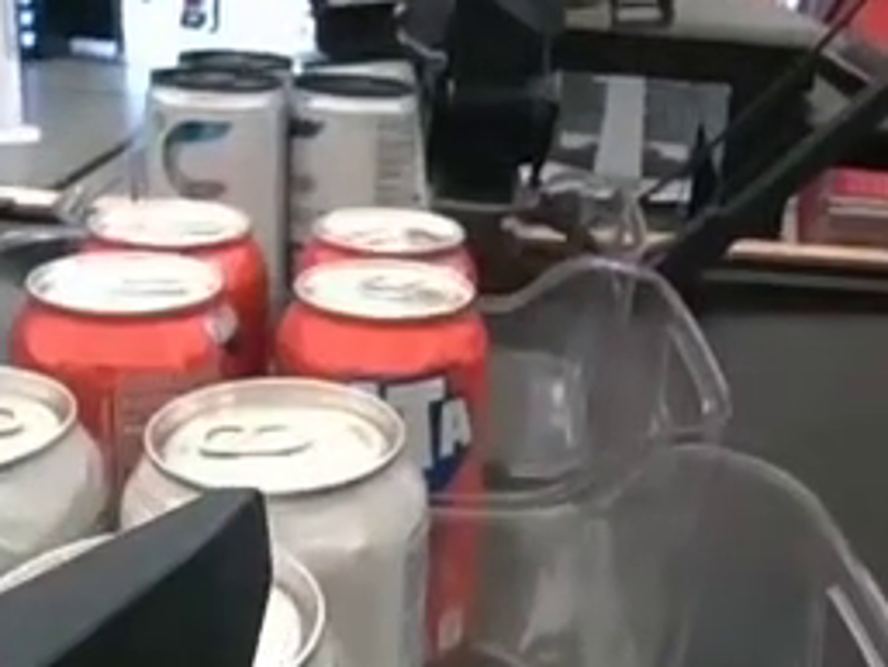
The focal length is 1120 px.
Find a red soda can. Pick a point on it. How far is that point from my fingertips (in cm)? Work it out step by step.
Where the fingertips would meet: pixel (680, 539), depth ~ 11.0 cm
Red soda can: pixel (395, 233), depth ~ 37.5 cm
Forward = object depth - fingertip depth = 37.5 - 11.0 = 26.5 cm
Right of the fingertips ~ -7.0 cm
Down from the fingertips ~ -5.6 cm
Straight-line distance = sqrt(forward**2 + right**2 + down**2) = sqrt(26.5**2 + (-7.0)**2 + (-5.6)**2) = 28.0 cm
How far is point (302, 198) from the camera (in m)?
0.49
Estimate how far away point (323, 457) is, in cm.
23.0
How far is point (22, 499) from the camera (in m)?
0.22
